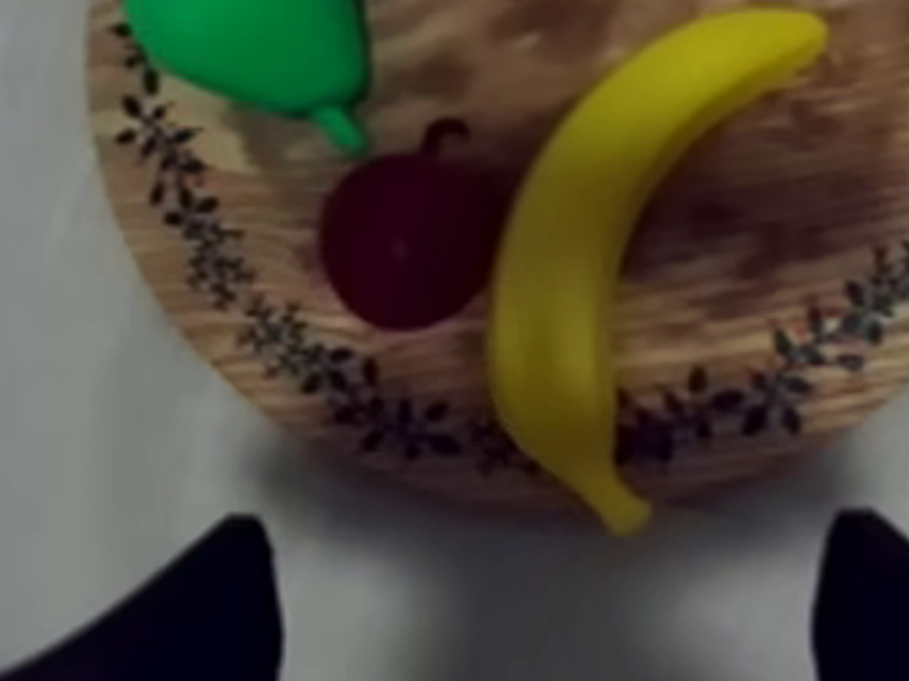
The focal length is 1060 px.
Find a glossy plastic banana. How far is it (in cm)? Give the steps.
Pixel: (583, 249)
Opposite edges: (542, 465), (707, 18)
Size in the image = sqrt((707 - 542)**2 + (465 - 18)**2) = 476 px
Physical size ~ 12.4 cm
Depth = focal length * physical size / size in the image = 1060 * 12.4 / 476 = 27.6 cm
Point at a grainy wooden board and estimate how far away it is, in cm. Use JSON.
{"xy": [874, 140], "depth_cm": 29.0}
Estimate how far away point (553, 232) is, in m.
0.265
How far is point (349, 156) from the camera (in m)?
0.308
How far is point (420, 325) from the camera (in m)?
0.279
